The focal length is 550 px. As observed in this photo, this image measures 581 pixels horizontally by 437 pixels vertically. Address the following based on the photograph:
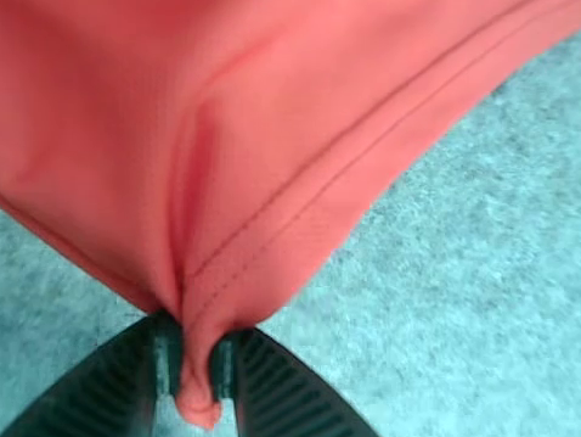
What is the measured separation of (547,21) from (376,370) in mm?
127

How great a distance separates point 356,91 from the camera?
0.158 metres

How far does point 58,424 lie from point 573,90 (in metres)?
0.186

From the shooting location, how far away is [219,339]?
0.422ft

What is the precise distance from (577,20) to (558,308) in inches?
3.90

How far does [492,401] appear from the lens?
214 millimetres

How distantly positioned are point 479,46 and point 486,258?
7.4 cm

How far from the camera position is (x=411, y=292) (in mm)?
201

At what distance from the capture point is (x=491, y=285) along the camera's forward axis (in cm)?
20.5

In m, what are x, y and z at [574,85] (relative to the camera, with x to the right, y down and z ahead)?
(0.094, -0.044, 0.194)

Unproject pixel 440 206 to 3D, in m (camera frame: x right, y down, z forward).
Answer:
(0.052, -0.004, 0.196)

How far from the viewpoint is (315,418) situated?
0.095m

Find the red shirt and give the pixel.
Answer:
(230,96)

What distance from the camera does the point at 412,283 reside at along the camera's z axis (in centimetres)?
20.0

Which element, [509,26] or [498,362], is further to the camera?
[498,362]

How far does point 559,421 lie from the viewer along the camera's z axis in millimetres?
219

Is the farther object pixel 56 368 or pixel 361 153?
pixel 56 368

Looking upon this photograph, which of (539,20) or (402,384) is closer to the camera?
(539,20)
